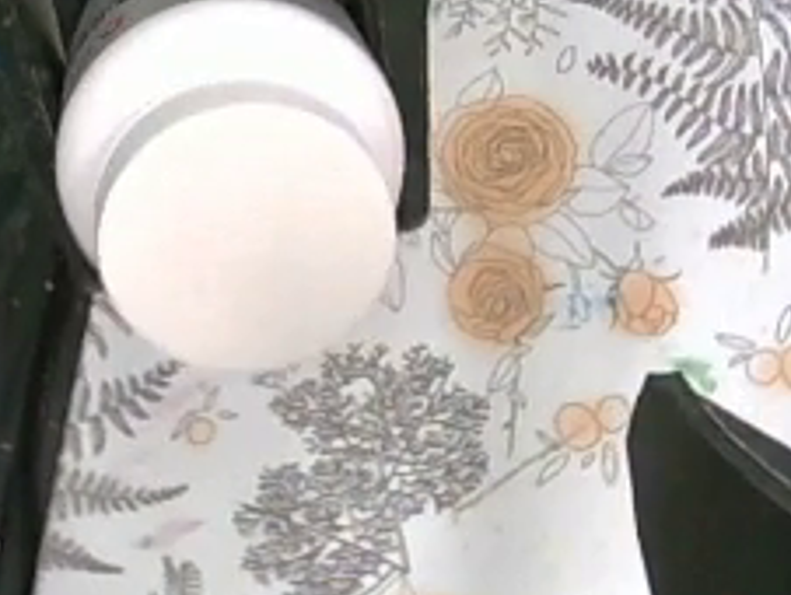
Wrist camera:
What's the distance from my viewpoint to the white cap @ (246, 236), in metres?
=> 0.176 metres
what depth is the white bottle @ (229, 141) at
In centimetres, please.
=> 17.2 centimetres
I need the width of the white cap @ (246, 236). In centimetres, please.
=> 3.8 centimetres
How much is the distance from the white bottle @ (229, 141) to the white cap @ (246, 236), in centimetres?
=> 1.3 centimetres
